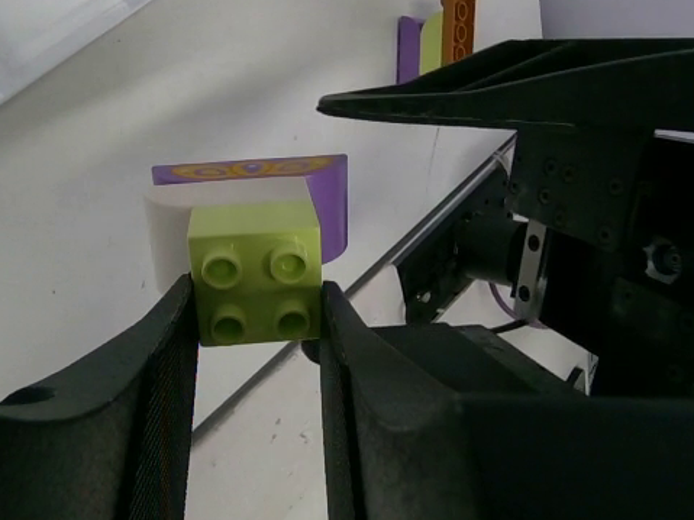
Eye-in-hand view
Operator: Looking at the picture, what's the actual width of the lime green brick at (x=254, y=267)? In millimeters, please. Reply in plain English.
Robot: I'd estimate 30 millimeters.
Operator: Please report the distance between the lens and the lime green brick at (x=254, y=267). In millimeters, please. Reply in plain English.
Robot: Somewhere near 134 millimeters.
